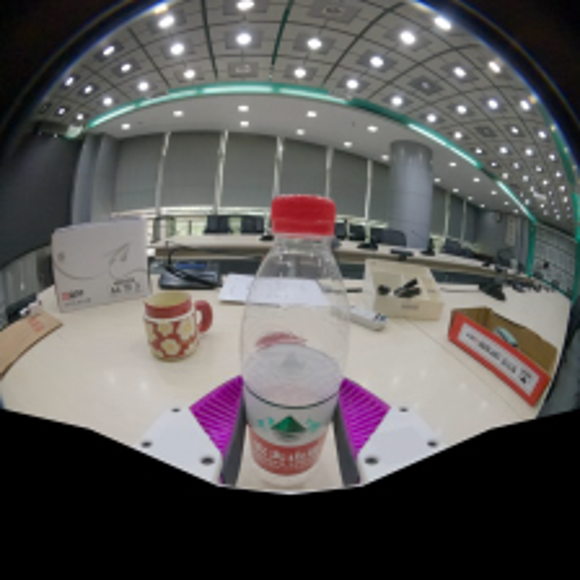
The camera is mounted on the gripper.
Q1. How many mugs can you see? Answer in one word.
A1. One

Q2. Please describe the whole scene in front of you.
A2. A clear plastic bottle with a red cap stands between the purple fingers of the gripper, partly filled with clear liquid. Behind it, a pale table holds a red patterned mug, some papers, a white box and other open boxes. Further back are more tables and dark chairs, with covered windows, a round pillar and a ceiling full of small lights.

Q3. At what distance from the camera does the patterned mug at column 174, row 324 appear? Spell it out.
A3. twenty-nine centimetres

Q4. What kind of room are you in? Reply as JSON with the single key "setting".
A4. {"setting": "conference room"}

Q5. Give the 3D distance separating the patterned mug at column 174, row 324 and point column 122, row 384. Spell it out.
A5. thirteen centimetres

Q6. depth of point column 255, row 159
Spell it out.
A6. four hundred sixty-four centimetres

